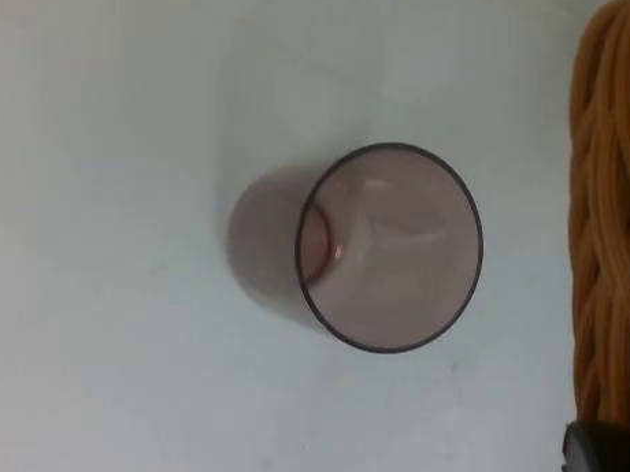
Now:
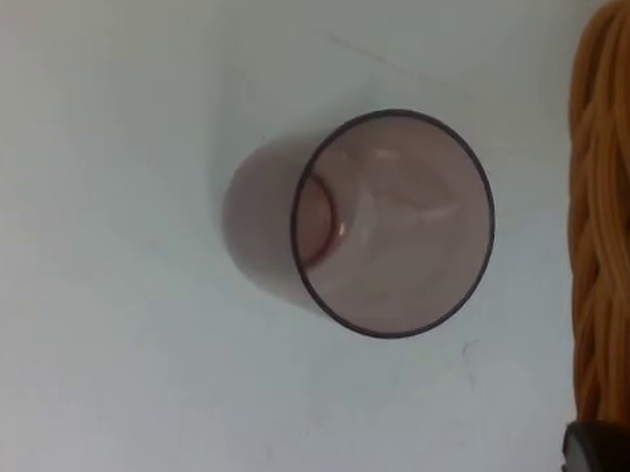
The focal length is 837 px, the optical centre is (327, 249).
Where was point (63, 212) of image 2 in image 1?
[79, 237]
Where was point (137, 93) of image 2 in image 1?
[148, 126]
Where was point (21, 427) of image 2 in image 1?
[38, 440]
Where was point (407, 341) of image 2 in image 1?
[401, 357]
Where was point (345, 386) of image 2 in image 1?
[343, 400]
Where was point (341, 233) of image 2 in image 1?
[337, 255]
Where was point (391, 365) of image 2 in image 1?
[386, 380]
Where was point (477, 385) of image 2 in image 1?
[468, 398]
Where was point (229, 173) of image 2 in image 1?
[233, 199]
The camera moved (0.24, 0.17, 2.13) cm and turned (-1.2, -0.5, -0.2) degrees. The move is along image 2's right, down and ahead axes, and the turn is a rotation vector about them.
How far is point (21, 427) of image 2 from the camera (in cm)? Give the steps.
Match in image 1: (38, 440)
Lens distortion: small
With the camera's turn undone = (38, 440) rotated by (1.2, 0.5, 0.2) degrees = (47, 420)
Parallax in x = 47 - 21 = 26 px
Pixels from centre = 47 - 327 = -280 px
Depth = (focal length * move right - pixels from centre * move ahead) / parallax = (837 * 0.24 - (-280) * 2.13) / 26 = (200.88 - (-596.4)) / 26 = 797.28 / 26 = 30.7 cm
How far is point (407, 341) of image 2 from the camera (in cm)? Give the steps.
Match in image 1: (401, 357)
Lens distortion: small
With the camera's turn undone = (401, 357) rotated by (1.2, 0.5, 0.2) degrees = (408, 340)
Parallax in x = 408 - 407 = 1 px, too small to triangulate
Estimated depth ≈ 37.1 cm
